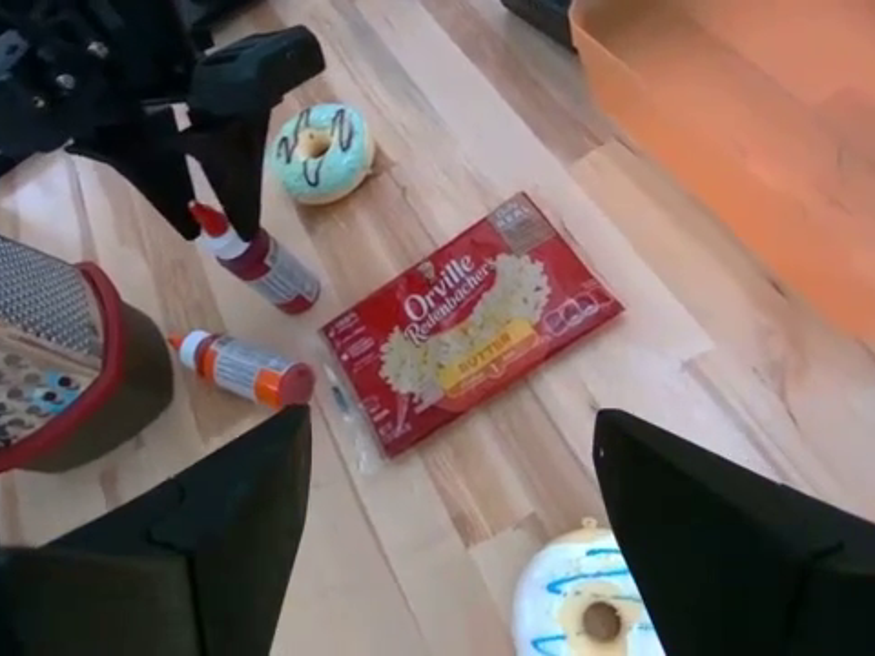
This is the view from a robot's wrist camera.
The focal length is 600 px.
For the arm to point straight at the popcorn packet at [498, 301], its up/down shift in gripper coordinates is 5.4 cm down.
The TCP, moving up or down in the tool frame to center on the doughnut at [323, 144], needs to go 3.0 cm up.
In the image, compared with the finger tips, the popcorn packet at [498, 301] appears higher.
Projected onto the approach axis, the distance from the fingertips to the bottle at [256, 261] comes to 25.9 cm.
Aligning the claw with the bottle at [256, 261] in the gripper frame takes 9.9 cm left and 3.2 cm down.
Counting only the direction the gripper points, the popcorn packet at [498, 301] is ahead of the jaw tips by 24.6 cm.
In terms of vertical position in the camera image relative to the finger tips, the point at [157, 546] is further down.
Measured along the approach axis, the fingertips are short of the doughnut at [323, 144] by 37.1 cm.
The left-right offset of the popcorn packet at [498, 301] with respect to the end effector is 4.9 cm right.
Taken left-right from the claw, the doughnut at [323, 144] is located 6.8 cm left.
